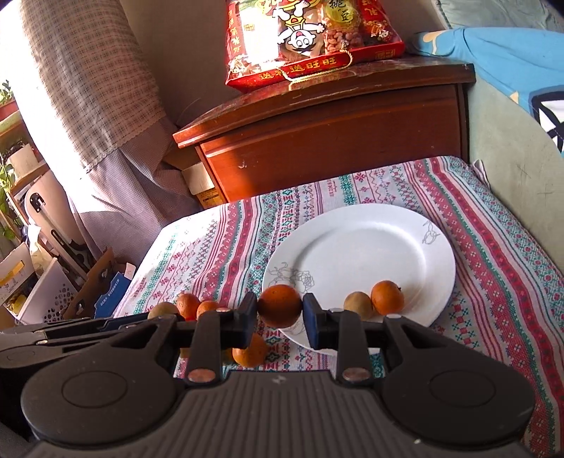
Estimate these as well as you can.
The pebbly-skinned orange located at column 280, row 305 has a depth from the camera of thirteen centimetres.
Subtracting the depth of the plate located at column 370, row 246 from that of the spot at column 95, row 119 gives seventeen centimetres.
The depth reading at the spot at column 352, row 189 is thirty-nine centimetres.
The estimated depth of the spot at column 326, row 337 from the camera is nine centimetres.
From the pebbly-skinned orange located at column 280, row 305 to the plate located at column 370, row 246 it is nineteen centimetres.
